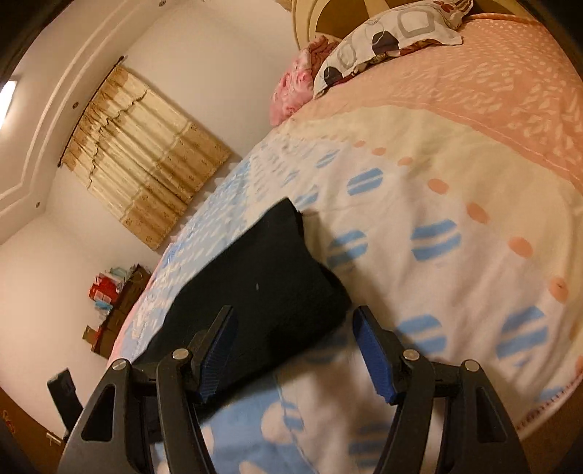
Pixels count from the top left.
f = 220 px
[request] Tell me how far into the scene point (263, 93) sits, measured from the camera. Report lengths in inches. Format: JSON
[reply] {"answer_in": 72.6}
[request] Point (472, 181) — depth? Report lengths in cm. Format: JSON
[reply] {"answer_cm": 9.5}
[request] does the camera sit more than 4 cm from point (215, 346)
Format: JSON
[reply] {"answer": true}
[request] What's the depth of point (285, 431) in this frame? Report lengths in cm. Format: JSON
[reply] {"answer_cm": 9.5}
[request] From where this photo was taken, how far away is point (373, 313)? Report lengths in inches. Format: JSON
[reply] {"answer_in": 4.1}
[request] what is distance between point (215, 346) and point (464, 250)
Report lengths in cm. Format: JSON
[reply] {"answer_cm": 12.3}
